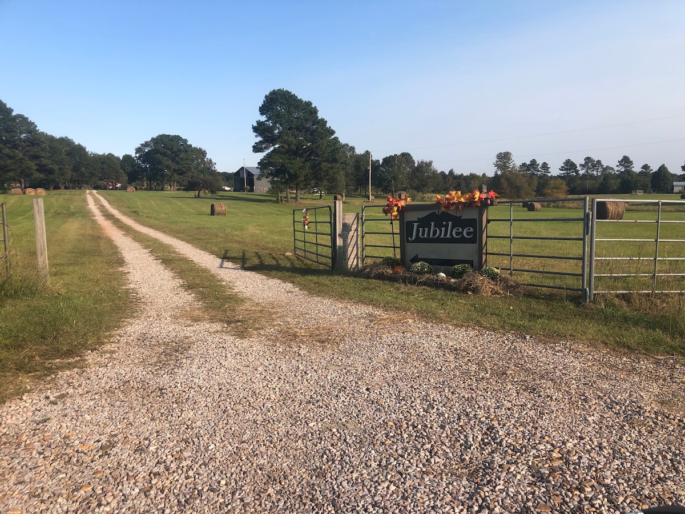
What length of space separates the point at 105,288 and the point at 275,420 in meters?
7.03

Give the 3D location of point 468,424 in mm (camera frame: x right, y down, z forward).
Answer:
(969, 1284, 3557)

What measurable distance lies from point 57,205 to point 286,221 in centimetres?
2609

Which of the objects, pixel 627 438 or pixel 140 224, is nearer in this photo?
pixel 627 438

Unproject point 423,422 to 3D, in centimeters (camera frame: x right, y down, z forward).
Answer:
(63, 129, 362)

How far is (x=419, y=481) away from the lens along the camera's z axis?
2.85m

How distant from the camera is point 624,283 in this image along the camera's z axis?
7.99m

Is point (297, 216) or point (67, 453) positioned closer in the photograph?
point (67, 453)

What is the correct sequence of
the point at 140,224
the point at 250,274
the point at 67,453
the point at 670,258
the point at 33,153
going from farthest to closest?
the point at 33,153, the point at 140,224, the point at 250,274, the point at 670,258, the point at 67,453

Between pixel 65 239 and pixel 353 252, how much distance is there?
606 inches

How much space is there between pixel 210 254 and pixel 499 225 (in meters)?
20.3

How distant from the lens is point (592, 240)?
7.30 metres

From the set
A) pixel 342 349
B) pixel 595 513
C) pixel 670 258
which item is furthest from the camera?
pixel 670 258

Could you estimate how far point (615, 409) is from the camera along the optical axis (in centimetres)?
378

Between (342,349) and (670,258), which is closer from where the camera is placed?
(342,349)

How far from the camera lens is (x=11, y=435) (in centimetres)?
344

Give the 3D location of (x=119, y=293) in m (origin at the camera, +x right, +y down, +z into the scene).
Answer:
(-4.24, 0.70, 8.80)

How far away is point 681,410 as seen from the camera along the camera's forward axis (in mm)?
3744

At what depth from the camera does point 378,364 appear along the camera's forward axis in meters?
4.95

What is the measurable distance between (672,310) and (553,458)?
4590 millimetres

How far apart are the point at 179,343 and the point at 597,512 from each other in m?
4.73

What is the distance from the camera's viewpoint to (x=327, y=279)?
404 inches

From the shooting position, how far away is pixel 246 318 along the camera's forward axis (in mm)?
6980
